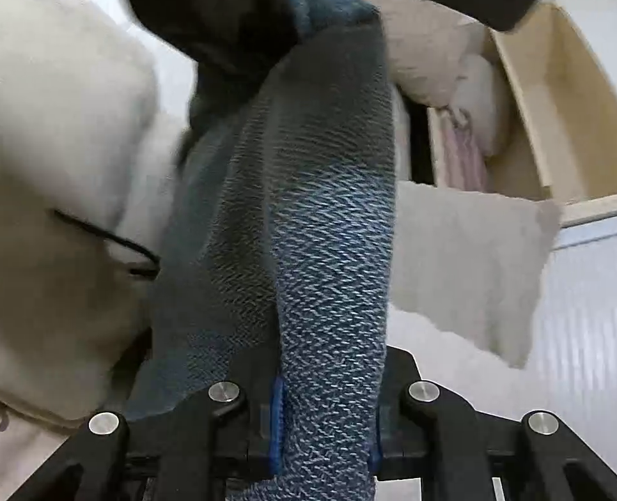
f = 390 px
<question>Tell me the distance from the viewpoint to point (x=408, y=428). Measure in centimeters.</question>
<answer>7.7 cm</answer>
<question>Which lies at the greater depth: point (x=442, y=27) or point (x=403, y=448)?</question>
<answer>point (x=442, y=27)</answer>
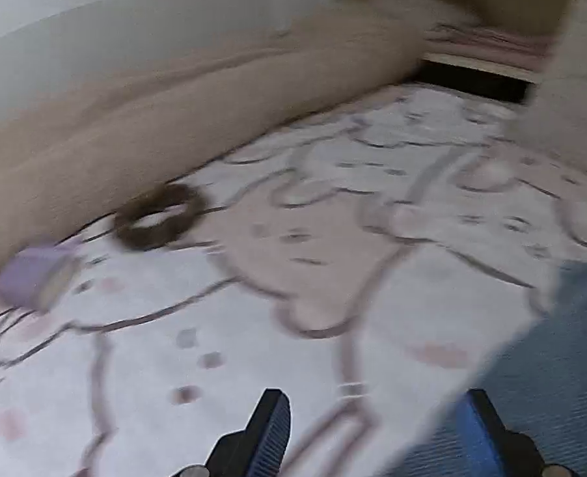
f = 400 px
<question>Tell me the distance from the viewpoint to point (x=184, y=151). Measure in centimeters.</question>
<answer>66.5 cm</answer>
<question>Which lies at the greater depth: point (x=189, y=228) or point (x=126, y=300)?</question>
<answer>point (x=189, y=228)</answer>
